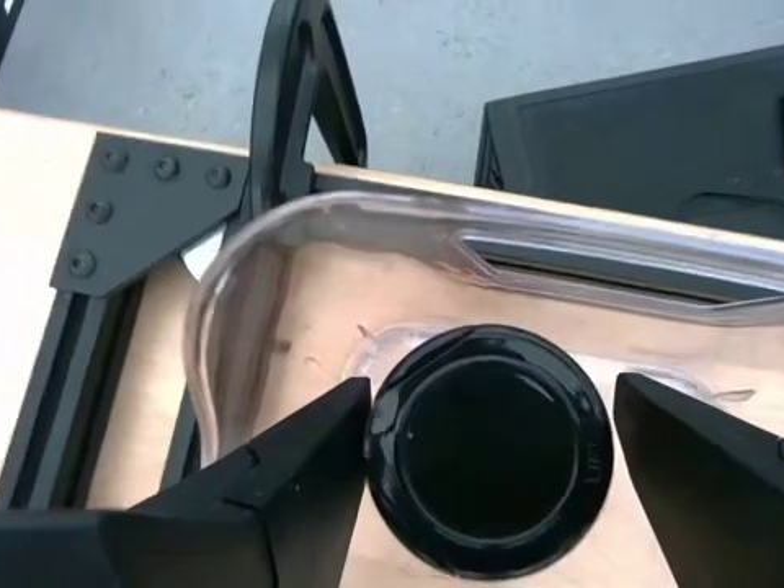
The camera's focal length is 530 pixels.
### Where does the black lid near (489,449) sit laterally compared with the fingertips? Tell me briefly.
0.2 centimetres to the left or so.

